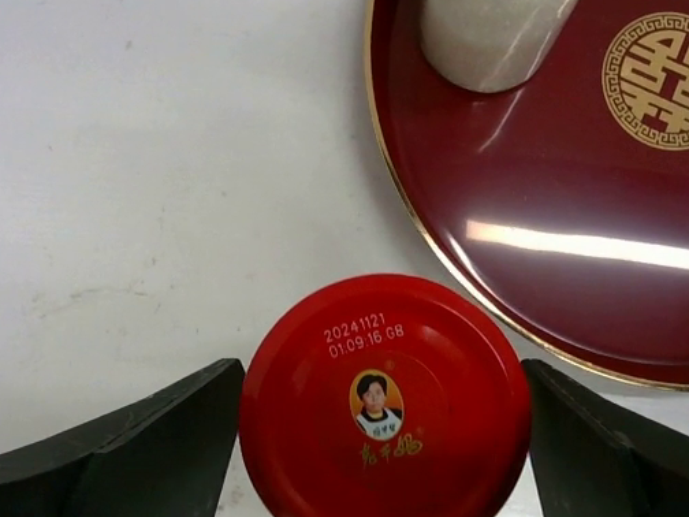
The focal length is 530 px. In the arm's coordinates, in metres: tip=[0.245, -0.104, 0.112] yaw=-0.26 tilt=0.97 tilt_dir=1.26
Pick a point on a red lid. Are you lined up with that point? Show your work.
Red lid: pixel (384, 420)
Where the gripper would land if it went straight down: (379, 372)
Gap right in the picture ≈ 0.000 m
Gap up in the picture ≈ -0.009 m
Picture right, in the arm's axes = (cos(yaw), sin(yaw)) = (cos(-0.26), sin(-0.26)) = (0.966, -0.257)
Picture up, in the arm's axes = (-sin(yaw), cos(yaw)) = (0.257, 0.966)
Move = gap right × picture right + gap up × picture up = 0.000 × (0.966, -0.257) + (-0.009) × (0.257, 0.966) = (-0.002, -0.009) m
Target = tip + move = (0.245, -0.104) + (-0.002, -0.009) = (0.243, -0.113) m
Length of the move = √((-0.002)² + (-0.009)²) = 0.009 m
Lined up (within 0.02 m)? 0.009 < 0.02, so yes
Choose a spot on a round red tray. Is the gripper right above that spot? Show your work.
Round red tray: pixel (625, 276)
Where the gripper would land if it went straight down: (379, 372)
Gap right in the picture ≈ 0.122 m
Gap up in the picture ≈ 0.043 m
Picture right, in the arm's axes = (cos(yaw), sin(yaw)) = (cos(-0.26), sin(-0.26)) = (0.966, -0.257)
Picture up, in the arm's axes = (-sin(yaw), cos(yaw)) = (0.257, 0.966)
Move = gap right × picture right + gap up × picture up = 0.122 × (0.966, -0.257) + 0.043 × (0.257, 0.966) = (0.129, 0.010) m
Target = tip + move = (0.245, -0.104) + (0.129, 0.010) = (0.374, -0.094) m
Length of the move = √(0.129² + 0.010²) = 0.129 m
Lined up (within 0.02 m)? 0.129 ≥ 0.02, so no
